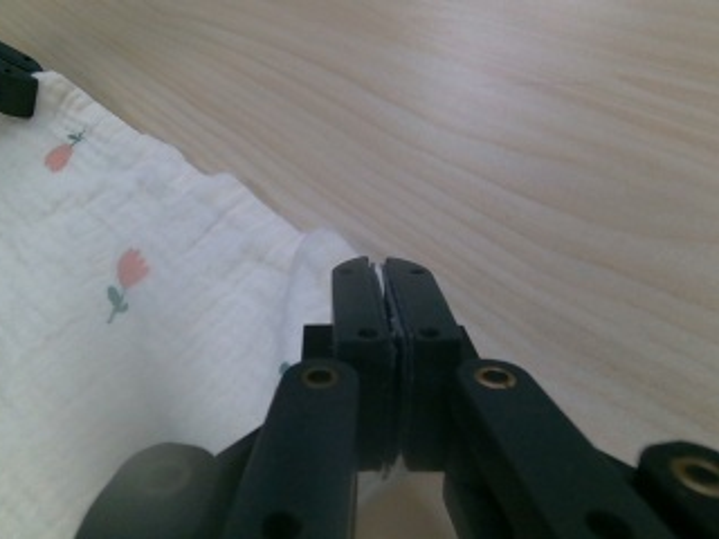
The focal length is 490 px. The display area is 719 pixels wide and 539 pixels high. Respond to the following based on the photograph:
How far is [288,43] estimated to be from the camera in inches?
9.61

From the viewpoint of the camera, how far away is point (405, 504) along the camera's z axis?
113 mm

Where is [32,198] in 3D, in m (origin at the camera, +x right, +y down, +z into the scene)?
(-0.147, -0.032, 0.211)

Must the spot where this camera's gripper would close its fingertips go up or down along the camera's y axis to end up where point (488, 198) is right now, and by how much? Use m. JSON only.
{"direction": "up", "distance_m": 0.030}

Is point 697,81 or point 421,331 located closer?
point 421,331

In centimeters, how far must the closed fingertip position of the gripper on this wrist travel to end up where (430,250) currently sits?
5.1

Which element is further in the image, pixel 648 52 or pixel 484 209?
pixel 648 52

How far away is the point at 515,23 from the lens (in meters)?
0.219

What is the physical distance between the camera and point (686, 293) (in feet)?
0.447

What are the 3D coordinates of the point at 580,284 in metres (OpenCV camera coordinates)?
(0.063, 0.004, 0.143)

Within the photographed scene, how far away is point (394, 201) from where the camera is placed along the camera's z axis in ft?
0.567

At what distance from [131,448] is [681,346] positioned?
5.97 inches

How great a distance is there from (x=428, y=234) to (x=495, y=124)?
56 mm

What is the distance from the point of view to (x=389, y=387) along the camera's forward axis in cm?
7.9

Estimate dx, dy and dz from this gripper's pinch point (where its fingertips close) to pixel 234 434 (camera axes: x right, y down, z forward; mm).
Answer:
(-34, 35, 8)

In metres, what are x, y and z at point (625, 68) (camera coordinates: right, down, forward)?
(0.101, -0.077, 0.190)

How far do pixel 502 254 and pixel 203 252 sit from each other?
10.3 centimetres

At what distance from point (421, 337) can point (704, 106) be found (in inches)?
6.21

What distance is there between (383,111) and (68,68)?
201 mm

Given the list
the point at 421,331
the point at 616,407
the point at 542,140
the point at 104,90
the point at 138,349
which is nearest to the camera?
the point at 421,331

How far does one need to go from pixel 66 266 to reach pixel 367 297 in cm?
14.8

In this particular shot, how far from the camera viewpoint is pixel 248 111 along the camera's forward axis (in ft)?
0.717

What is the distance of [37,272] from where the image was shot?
0.184 m

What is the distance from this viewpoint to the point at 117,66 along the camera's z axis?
0.869ft

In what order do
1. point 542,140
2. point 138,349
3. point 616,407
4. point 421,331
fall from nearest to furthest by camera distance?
1. point 421,331
2. point 616,407
3. point 138,349
4. point 542,140

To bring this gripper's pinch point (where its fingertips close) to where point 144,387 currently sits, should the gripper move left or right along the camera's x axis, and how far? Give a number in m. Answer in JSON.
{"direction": "left", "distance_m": 0.069}

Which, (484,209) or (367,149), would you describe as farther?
(367,149)
